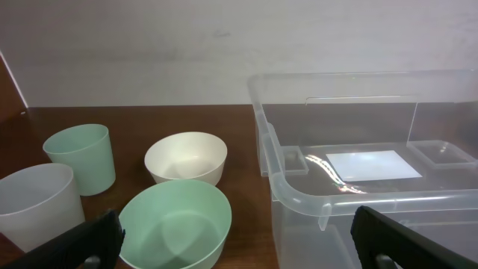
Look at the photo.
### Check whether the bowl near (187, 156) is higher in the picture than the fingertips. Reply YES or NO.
YES.

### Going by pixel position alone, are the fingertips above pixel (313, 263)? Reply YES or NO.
YES.

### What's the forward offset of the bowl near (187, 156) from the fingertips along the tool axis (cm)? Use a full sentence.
The forward offset of the bowl near (187, 156) from the gripper's fingertips along the gripper's pointing direction is 27.6 cm.

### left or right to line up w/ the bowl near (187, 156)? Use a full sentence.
With the gripper as reference, the bowl near (187, 156) sits to the left.

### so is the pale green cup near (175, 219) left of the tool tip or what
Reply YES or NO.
YES

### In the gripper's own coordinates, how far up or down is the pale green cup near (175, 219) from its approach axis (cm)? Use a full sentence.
In the gripper's frame, the vertical correction needed to align with the pale green cup near (175, 219) is 15.7 cm down.

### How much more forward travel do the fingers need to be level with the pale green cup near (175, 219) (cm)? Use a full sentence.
Only counting the approach direction, the pale green cup near (175, 219) is forward of the fingertip plane by 15.5 cm.

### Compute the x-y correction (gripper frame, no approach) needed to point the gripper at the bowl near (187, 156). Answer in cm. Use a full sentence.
To center the bowl near (187, 156) on the tool axis, the gripper moves 8.8 cm left and 13.8 cm down.

